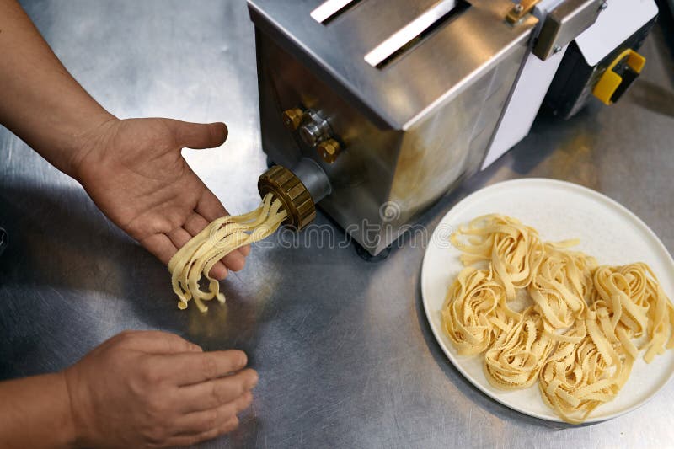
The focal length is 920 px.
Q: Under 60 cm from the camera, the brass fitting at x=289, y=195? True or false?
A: False.
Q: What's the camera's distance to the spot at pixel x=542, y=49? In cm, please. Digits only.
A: 77.0
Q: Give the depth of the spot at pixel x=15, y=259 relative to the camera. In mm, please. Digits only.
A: 883
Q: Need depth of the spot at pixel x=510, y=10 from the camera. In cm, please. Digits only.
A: 75.2
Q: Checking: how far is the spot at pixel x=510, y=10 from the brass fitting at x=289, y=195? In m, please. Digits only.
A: 0.248
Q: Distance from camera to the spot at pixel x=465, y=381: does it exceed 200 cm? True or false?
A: False.
